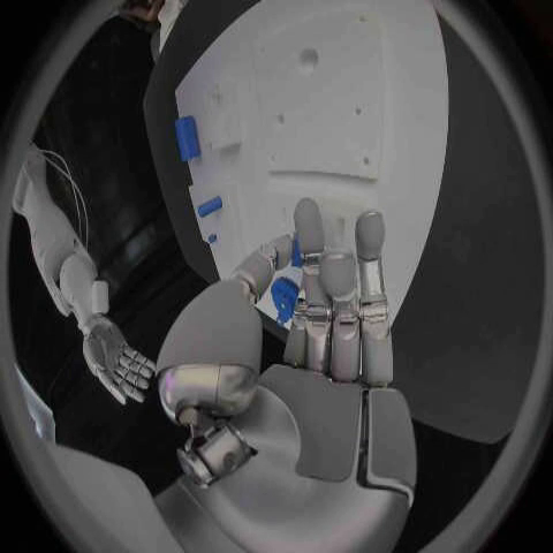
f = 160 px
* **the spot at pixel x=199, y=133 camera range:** 19 cm
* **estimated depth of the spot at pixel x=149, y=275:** 107 cm
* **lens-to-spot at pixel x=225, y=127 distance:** 13 cm
